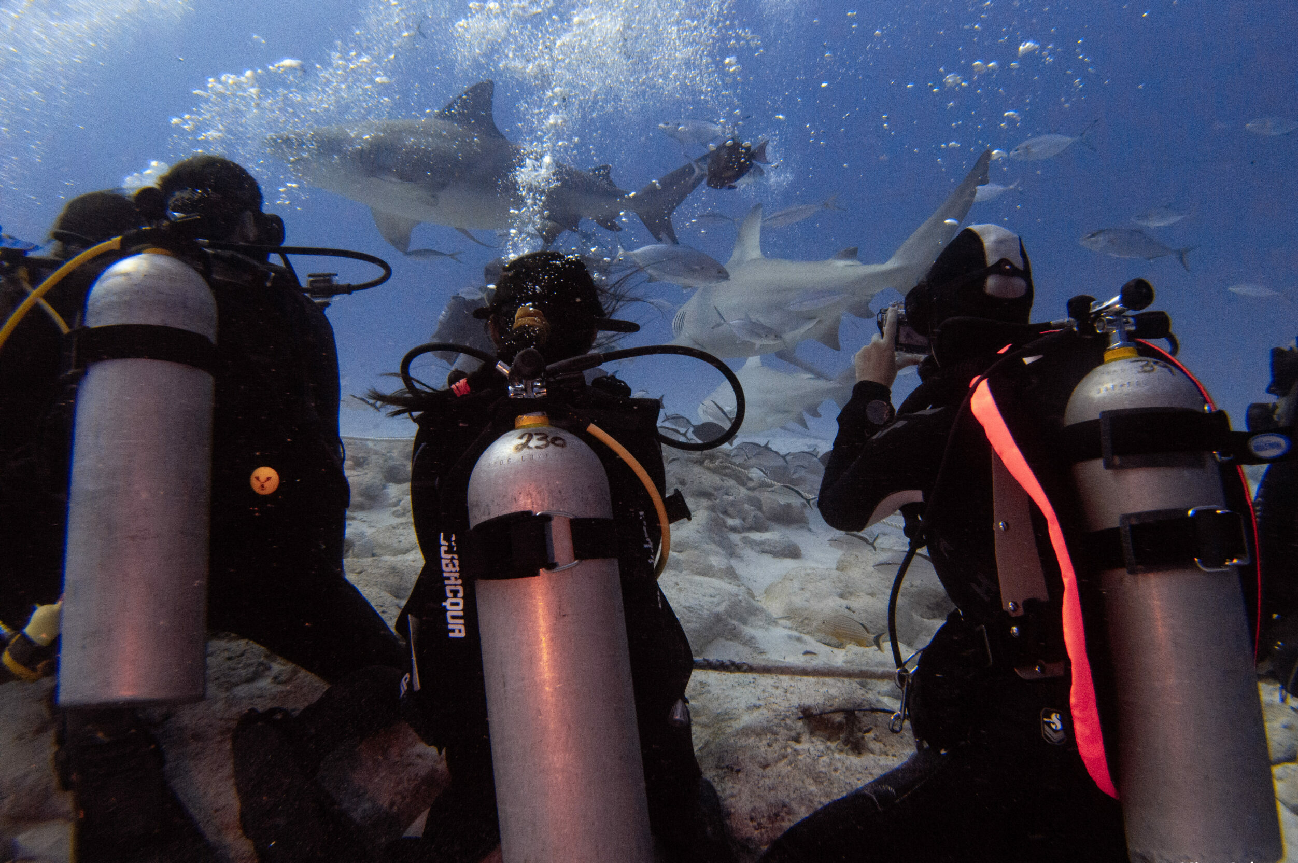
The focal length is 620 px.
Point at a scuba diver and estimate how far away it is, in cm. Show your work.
Position in the image: (1020, 593)
Endpoints: (984, 225), (1052, 858)
Span in pixels = sqrt((1052 - 984)**2 + (858 - 225)**2) = 637 px
Physical span ~ 77.7 cm
Distance from the camera = focal length * physical span / span in pixels = 620 * 77.7 / 637 = 75.6 cm
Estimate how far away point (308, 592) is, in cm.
110.0
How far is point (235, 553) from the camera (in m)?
1.056
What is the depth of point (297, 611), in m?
1.087
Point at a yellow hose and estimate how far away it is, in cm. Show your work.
Position in the image: (648, 488)
Endpoints: (593, 423), (666, 565)
Span in pixels = sqrt((666 - 593)**2 + (565 - 423)**2) = 160 px
Physical span ~ 19.8 cm
Distance from the camera = focal length * physical span / span in pixels = 620 * 19.8 / 160 = 76.7 cm
